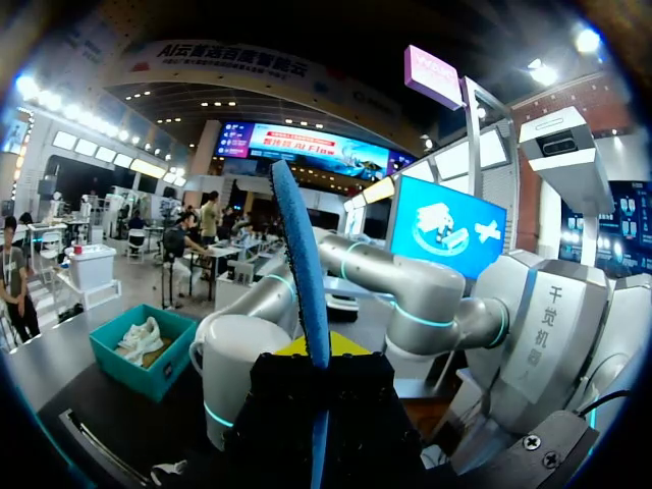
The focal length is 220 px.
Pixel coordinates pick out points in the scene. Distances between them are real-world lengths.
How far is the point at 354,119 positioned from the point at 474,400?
5.22 metres

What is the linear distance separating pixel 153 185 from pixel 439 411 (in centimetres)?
756.1

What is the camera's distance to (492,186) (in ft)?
7.30

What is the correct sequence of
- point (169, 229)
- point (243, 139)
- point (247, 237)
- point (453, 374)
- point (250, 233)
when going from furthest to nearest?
point (243, 139), point (250, 233), point (247, 237), point (169, 229), point (453, 374)

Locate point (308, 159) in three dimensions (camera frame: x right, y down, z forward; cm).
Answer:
(-46.3, -257.4, 577.9)

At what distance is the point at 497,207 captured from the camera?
1.39 m

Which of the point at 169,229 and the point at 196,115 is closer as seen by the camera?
the point at 169,229

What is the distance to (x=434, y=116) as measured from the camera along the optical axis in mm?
3897

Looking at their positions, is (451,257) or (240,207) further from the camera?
(240,207)

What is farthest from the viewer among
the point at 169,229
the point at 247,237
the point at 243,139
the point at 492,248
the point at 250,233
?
the point at 243,139

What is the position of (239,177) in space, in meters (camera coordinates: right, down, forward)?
(-2.532, -2.153, 5.872)

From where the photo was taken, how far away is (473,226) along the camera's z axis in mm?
1417

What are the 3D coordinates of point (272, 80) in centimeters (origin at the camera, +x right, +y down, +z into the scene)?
(-116.6, -379.0, 365.2)

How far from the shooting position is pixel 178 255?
8.038 ft

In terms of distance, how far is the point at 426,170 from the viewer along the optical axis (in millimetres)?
3849

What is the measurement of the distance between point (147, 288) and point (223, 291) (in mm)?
1445

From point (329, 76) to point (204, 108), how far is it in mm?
3719

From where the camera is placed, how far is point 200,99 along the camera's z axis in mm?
4113

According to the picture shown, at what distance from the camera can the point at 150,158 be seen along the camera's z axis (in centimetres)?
453.2

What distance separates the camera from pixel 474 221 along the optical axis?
1413mm

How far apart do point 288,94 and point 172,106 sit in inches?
153.03

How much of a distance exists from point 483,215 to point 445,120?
3579 millimetres

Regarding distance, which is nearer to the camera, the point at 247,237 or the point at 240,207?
the point at 247,237
